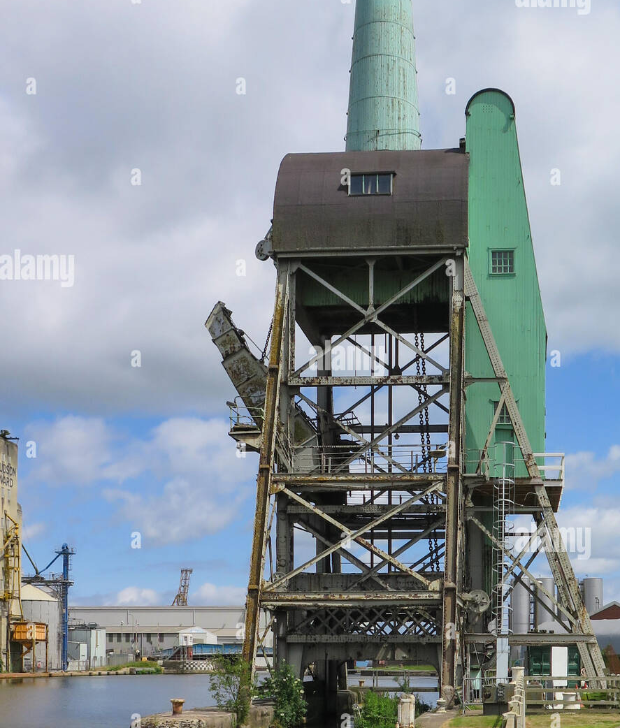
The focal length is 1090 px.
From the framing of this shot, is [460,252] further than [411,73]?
No

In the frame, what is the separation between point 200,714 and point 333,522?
8287mm

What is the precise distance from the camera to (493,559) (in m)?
44.8

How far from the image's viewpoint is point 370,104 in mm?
47963

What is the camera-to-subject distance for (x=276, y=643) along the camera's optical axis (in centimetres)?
3913

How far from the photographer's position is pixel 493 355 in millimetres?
41468

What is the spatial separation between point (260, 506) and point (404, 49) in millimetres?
22026

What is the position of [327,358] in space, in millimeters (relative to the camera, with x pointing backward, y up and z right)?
(-45428, 217, 728)

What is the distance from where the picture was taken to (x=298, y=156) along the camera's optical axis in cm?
4229

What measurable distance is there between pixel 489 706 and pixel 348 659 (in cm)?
942

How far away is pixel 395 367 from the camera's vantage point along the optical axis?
45511 mm

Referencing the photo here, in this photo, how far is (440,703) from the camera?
34.3 meters

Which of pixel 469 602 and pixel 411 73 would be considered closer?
pixel 469 602

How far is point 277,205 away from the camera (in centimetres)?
4088

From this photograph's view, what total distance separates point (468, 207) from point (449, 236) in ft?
11.1

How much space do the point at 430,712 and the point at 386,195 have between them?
18.3 m

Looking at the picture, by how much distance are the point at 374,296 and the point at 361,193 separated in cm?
396

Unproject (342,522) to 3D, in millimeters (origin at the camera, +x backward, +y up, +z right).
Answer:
(-47162, -6862, 1423)

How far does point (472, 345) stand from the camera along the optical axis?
4378cm

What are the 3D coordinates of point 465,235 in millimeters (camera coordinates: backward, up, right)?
(-39748, 4672, 5653)

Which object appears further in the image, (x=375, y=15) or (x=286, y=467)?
(x=375, y=15)
